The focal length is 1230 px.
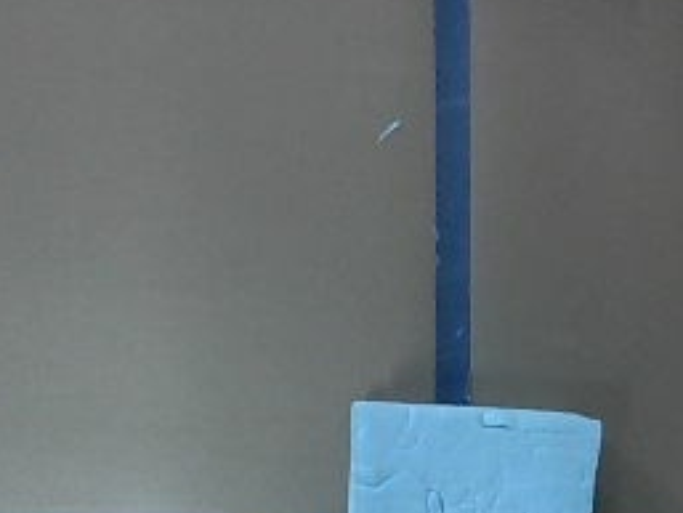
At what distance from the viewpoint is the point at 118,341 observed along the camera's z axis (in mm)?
351

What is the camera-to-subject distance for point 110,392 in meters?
0.350

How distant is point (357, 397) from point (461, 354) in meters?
0.032

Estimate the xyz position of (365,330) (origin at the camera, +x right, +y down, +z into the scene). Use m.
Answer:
(0.007, 0.021, 0.348)

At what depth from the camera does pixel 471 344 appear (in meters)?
0.346

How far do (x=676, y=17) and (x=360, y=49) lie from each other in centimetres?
8.8

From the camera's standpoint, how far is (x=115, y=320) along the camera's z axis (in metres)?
0.351

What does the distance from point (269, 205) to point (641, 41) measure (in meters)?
0.113

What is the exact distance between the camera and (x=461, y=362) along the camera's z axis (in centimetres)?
34.6

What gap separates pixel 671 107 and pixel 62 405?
19.0cm

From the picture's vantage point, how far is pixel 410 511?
28.6 cm

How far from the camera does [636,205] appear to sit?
348 millimetres

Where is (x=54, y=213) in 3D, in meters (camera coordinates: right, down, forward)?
(-0.081, -0.012, 0.355)

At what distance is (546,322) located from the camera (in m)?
0.346

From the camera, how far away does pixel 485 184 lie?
0.350m

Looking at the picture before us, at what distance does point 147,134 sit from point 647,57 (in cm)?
14.1

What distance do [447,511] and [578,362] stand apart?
3.06 inches

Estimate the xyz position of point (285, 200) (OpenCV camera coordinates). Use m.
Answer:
(-0.016, -0.015, 0.352)
